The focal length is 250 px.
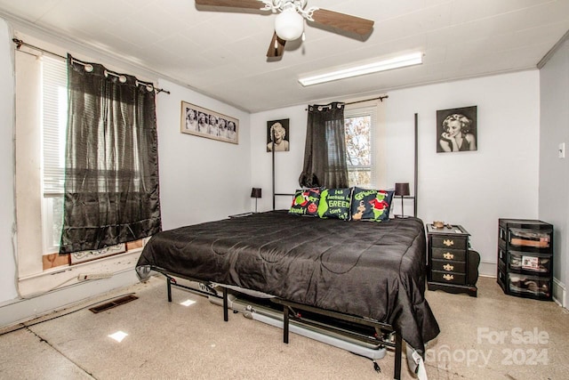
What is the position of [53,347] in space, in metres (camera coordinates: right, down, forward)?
(-1.65, 1.13, 1.82)

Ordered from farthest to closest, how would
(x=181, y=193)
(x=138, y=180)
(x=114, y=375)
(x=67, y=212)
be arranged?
1. (x=181, y=193)
2. (x=138, y=180)
3. (x=67, y=212)
4. (x=114, y=375)

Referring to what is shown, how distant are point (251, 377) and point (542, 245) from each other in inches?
119

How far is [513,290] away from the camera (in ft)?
8.70

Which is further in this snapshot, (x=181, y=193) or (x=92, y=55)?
(x=181, y=193)

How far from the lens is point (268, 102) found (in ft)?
14.7

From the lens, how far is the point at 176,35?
95.3 inches

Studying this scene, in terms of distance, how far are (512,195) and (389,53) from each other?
235 cm

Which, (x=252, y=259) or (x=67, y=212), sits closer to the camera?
(x=252, y=259)

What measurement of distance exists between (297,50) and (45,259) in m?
3.17

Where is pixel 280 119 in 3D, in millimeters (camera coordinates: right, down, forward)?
(-75, -1308, 4742)

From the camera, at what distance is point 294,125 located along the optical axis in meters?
4.62

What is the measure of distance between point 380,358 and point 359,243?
732mm

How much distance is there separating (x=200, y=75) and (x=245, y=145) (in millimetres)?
1770

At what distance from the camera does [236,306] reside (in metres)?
2.14

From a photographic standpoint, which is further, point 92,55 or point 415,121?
point 415,121

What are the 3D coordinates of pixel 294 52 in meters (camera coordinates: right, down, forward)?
(0.11, -1.48, 2.73)

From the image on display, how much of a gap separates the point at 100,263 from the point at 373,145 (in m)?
3.85

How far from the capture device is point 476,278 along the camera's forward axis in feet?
8.89

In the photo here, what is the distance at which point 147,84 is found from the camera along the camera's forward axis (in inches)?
121

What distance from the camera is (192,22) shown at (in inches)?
87.8

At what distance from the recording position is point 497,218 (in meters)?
3.26

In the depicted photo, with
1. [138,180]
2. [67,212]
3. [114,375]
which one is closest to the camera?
[114,375]
